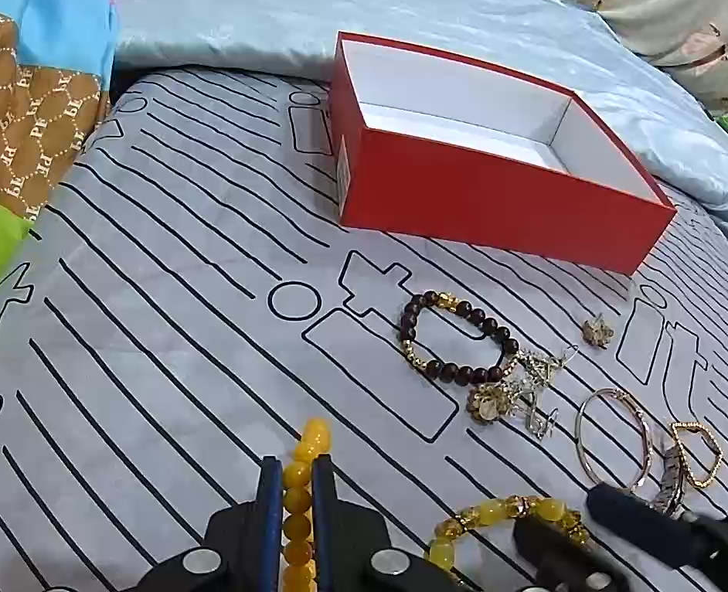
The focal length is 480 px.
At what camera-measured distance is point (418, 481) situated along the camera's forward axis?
18.3cm

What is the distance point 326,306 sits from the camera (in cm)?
23.0

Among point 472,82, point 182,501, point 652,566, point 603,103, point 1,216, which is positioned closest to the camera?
point 182,501

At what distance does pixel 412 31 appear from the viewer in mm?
488

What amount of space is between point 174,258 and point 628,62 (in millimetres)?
1130

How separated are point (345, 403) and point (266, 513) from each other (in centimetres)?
10.9

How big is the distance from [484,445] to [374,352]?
0.218 feet

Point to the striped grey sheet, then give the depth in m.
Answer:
(157, 386), 0.179 m

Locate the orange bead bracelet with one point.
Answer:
[300, 525]

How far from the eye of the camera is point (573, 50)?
2.398 ft

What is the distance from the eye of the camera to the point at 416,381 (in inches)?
8.45

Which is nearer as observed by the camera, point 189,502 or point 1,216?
point 189,502

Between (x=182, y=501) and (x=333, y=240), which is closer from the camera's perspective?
(x=182, y=501)

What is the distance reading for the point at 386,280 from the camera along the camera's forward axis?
25.3cm

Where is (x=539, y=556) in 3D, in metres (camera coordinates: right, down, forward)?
(0.065, 0.088, 0.142)

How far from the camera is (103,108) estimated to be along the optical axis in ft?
1.12

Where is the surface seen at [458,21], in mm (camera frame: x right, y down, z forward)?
(146, -392, 591)

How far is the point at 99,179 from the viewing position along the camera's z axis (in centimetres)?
25.6

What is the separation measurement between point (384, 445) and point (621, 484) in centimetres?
13.1

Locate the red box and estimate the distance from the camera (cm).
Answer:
(489, 169), 24.9 cm
